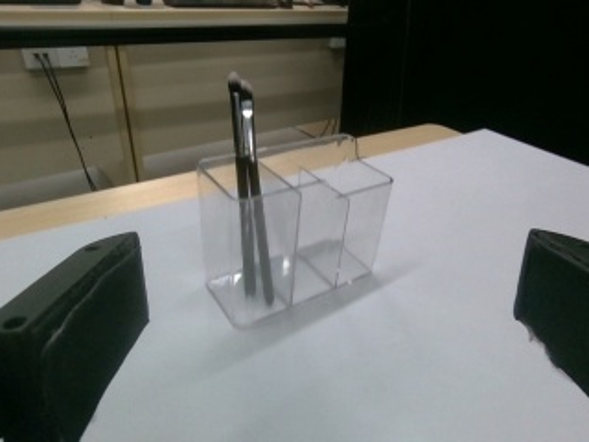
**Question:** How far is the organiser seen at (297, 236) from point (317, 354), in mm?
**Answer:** It comes to 78 millimetres.

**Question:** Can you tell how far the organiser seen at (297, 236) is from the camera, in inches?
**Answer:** Depth: 10.0 inches.

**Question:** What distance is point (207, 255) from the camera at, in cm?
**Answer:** 28.4 centimetres from the camera.

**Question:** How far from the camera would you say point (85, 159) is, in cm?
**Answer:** The camera is 136.2 centimetres from point (85, 159).

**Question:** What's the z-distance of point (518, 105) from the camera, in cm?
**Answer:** About 115.0 centimetres.

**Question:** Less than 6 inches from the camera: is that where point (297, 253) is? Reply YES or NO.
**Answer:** NO.

